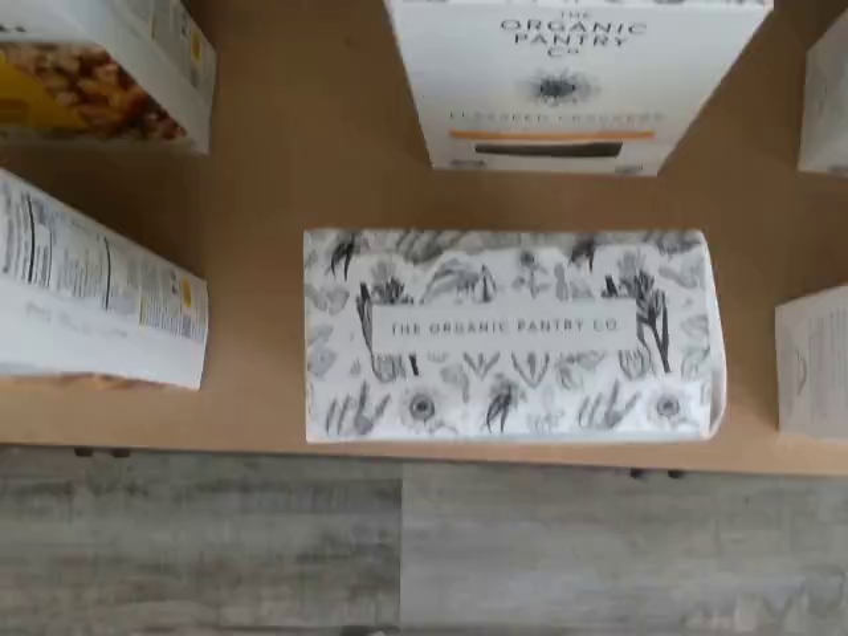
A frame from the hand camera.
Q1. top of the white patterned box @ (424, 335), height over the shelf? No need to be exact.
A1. 19 centimetres.

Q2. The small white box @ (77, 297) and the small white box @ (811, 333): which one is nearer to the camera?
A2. The small white box @ (77, 297).

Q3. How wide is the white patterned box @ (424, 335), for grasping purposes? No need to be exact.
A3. 6 centimetres.

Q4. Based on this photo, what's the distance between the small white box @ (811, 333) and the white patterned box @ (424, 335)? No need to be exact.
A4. 22 centimetres.

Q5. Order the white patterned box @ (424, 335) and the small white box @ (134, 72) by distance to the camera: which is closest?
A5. The white patterned box.

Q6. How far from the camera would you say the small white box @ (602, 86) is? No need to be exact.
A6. 31 centimetres.

